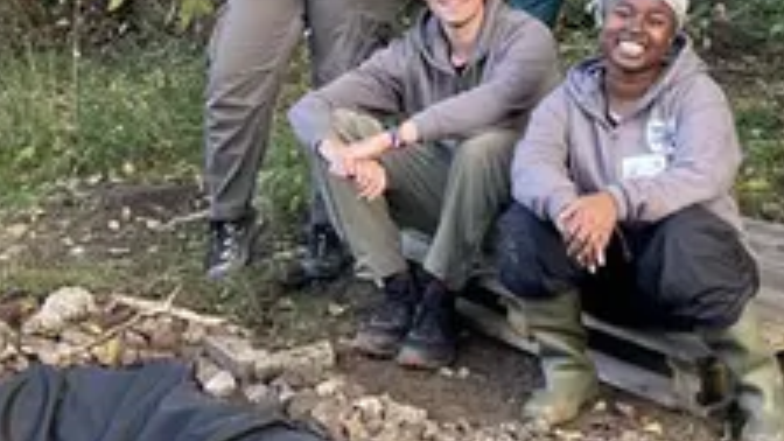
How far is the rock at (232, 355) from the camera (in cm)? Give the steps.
Endpoints: (205, 337), (260, 377)
True span ≈ 18.4 cm
Span in pixels = sqrt((260 - 205)^2 + (377 - 337)^2) = 68 px
Focal length ≈ 1730 px
Distance from the camera = focal length * true span / span in pixels = 1730 * 18.4 / 68 = 468.1 cm
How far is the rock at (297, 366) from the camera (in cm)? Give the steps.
Endpoints: (257, 374), (338, 356)
True span ≈ 22.1 cm
Span in pixels = sqrt((338 - 257)^2 + (374 - 356)^2) = 83 px
Distance from the camera = focal length * true span / span in pixels = 1730 * 22.1 / 83 = 460.6 cm
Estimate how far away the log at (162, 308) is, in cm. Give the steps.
Endpoints: (110, 299), (227, 320)
True span ≈ 35.5 cm
Span in pixels = sqrt((227 - 110)^2 + (320 - 299)^2) = 119 px
Distance from the camera = focal length * true span / span in pixels = 1730 * 35.5 / 119 = 516.1 cm
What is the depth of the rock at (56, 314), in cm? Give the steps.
Endpoints: (24, 330), (93, 293)
True span ≈ 23.2 cm
Span in pixels = sqrt((93 - 24)^2 + (330 - 293)^2) = 78 px
Distance from the camera = focal length * true span / span in pixels = 1730 * 23.2 / 78 = 514.6 cm
